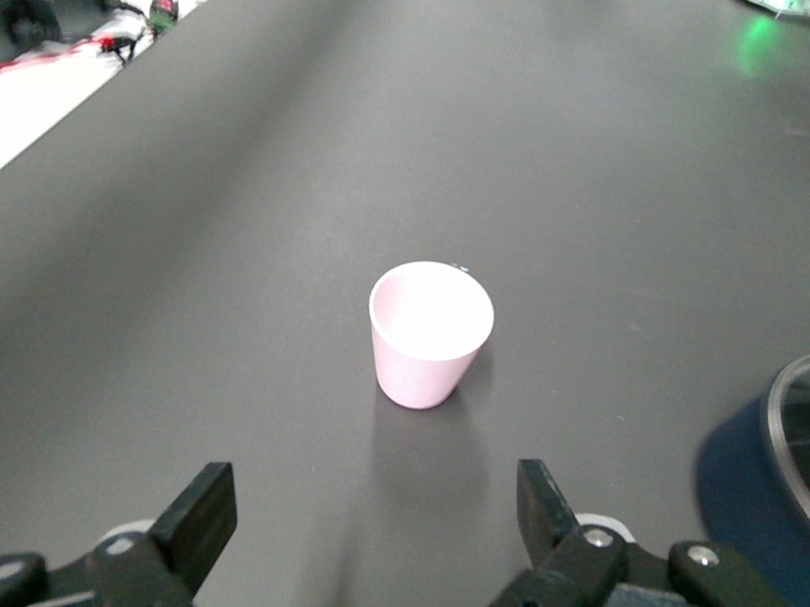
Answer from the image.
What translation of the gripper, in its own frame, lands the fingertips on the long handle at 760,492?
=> 211 mm to the right, 53 mm down, 109 mm forward
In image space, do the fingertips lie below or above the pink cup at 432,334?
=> below
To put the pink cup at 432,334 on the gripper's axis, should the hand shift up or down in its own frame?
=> up
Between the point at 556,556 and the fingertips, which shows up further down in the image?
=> the point at 556,556
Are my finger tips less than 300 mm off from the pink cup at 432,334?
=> yes
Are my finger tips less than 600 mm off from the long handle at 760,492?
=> yes
